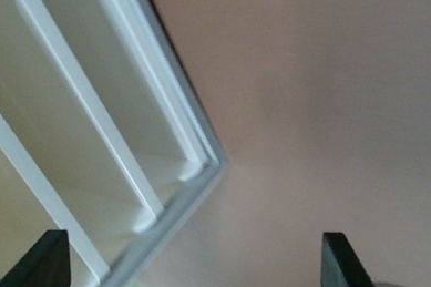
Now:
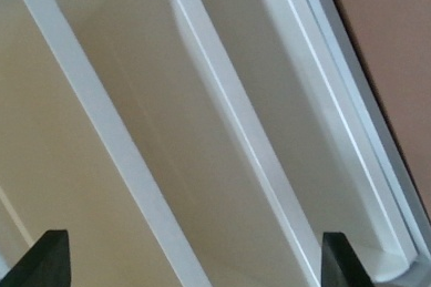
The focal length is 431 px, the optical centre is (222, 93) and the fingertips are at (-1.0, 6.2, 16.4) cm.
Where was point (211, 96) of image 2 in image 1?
[47, 59]
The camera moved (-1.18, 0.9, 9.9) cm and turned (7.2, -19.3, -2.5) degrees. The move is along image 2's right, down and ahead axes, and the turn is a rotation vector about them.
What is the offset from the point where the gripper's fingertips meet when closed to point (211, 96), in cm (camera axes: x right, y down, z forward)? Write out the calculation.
In image 1: (47, 59)
Lens distortion: small, but the shift is too small to rely on once the turn is undone
Depth ~ 23.7 cm
Right of the camera = (x - centre x) * depth / focal length = (211 - 222) * 23.7 / 431 = -0.6 cm
Down from the camera = (y - centre y) * depth / focal length = (96 - 93) * 23.7 / 431 = 0.2 cm
From the fingertips = (right, down, depth) - fingertips = (-0.6, 0.2, 23.7) - (-1.0, 6.2, 16.4) = (0.4, -6.0, 7.3) cm
Would closing now pinch that exact spot? no
